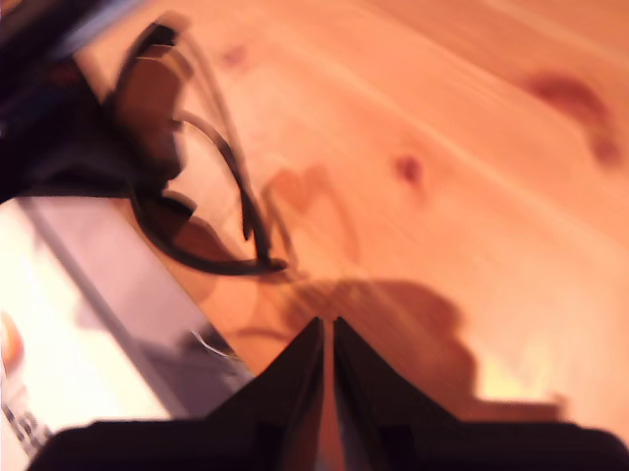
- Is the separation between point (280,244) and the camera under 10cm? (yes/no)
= No
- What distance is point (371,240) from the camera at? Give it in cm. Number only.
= 26.5
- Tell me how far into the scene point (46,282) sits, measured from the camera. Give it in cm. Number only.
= 30.8
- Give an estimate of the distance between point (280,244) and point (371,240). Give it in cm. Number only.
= 5.8
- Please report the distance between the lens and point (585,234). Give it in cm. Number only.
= 23.7
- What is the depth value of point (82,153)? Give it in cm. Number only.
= 15.6
